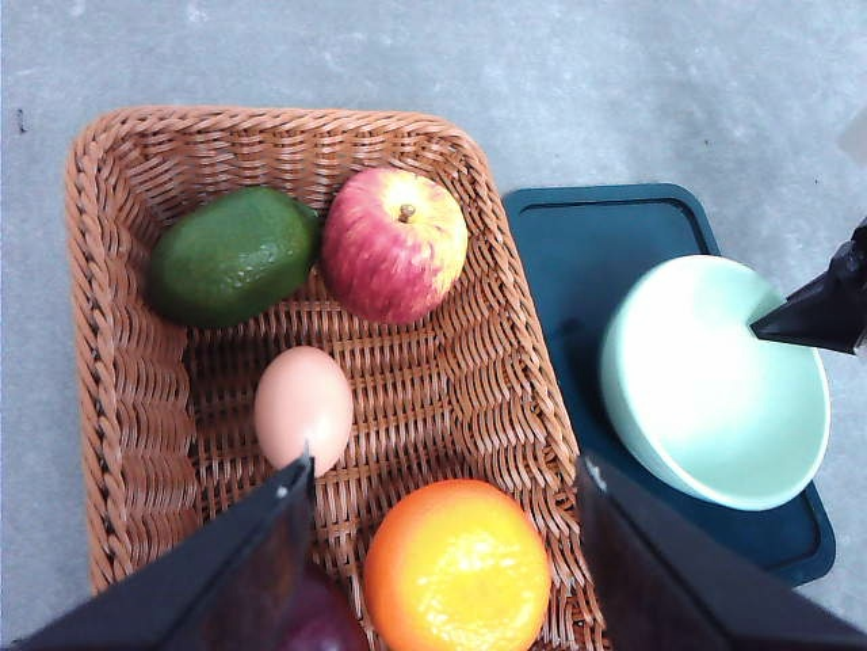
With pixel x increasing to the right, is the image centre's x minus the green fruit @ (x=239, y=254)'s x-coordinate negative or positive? Positive.
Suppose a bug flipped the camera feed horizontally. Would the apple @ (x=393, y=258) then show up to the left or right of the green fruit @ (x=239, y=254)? Left.
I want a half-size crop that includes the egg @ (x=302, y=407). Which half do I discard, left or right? Right.
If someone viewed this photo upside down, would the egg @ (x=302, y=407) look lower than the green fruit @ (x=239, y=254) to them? No.
